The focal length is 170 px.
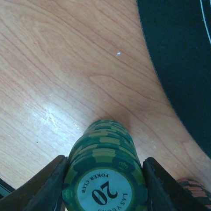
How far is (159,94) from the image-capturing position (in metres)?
0.139

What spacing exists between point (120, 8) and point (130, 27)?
1.6 centimetres

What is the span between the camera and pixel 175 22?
0.129 metres

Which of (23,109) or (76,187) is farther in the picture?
(23,109)

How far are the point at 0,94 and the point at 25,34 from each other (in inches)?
2.18

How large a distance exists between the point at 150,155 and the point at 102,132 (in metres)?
0.068

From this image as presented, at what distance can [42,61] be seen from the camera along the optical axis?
0.461 ft

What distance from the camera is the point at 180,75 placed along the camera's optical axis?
135 mm

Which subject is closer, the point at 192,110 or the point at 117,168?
the point at 117,168

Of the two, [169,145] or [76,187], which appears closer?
[76,187]

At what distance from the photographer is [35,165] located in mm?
154

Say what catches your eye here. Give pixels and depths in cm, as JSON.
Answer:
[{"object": "counter", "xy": [30, 66], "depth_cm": 14.1}, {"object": "black mat", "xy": [201, 66], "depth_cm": 13.3}]

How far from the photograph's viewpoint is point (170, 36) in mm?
131

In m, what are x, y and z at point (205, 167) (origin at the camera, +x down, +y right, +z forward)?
(0.053, 0.086, 0.146)

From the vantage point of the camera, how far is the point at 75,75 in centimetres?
14.1

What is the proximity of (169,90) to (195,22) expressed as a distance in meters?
0.054

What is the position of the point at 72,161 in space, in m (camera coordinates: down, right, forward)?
(0.027, -0.016, 0.083)

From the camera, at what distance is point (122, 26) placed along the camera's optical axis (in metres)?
0.133
